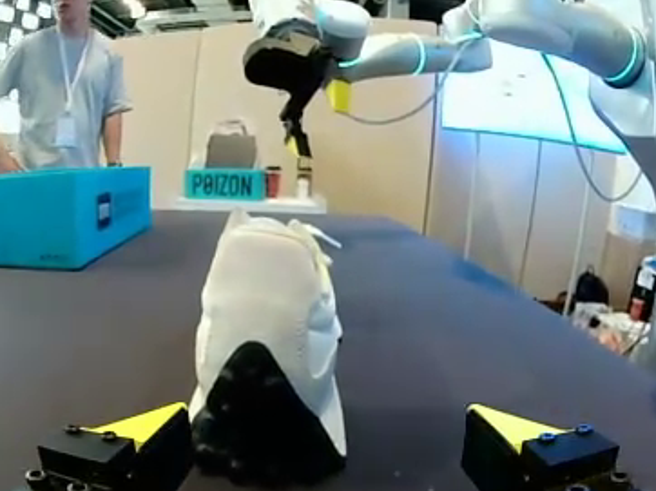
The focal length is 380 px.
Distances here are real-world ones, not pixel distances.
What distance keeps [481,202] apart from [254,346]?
2.48 metres

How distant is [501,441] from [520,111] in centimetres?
204.9

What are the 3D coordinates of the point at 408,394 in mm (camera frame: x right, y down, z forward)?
(58, 106, 255)

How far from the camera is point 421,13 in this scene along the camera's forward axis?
214.21 inches

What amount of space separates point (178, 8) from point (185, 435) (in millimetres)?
7634

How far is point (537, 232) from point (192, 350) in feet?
8.72

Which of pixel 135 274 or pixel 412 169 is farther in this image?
pixel 412 169

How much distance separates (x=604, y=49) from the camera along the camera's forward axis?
0.43 m

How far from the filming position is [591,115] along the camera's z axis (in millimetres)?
1493

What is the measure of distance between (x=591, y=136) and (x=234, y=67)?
7.165 ft

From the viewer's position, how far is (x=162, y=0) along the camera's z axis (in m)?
5.32

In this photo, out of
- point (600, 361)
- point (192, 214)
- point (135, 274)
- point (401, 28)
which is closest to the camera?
point (600, 361)

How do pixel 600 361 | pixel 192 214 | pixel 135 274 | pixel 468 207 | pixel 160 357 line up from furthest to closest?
1. pixel 468 207
2. pixel 192 214
3. pixel 135 274
4. pixel 600 361
5. pixel 160 357

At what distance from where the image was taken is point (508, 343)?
344mm

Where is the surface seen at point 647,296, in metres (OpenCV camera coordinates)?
(2.039, 0.289, 1.799)

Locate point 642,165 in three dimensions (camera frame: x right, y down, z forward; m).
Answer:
(0.578, -0.157, 0.521)

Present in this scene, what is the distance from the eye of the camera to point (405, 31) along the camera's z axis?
6.974 ft

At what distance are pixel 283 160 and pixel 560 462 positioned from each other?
2456mm

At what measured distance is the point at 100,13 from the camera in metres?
5.23

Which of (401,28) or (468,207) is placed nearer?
(401,28)

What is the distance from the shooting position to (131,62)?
2.33 meters

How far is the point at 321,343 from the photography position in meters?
0.17

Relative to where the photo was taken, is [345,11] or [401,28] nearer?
[345,11]
